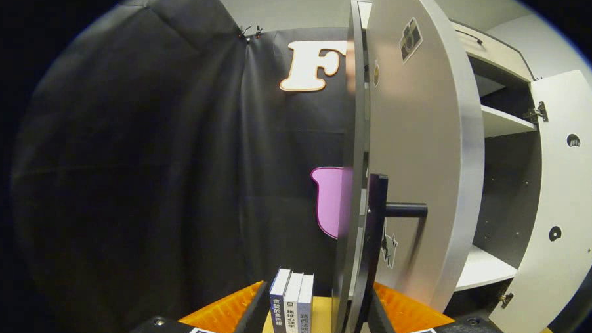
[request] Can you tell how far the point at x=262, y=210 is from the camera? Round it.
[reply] About 0.72 m
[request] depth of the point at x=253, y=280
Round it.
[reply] About 0.70 m
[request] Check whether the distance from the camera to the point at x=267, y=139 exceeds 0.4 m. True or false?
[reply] True
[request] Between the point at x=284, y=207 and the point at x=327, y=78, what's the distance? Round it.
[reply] About 0.55 m
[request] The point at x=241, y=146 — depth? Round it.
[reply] About 0.73 m
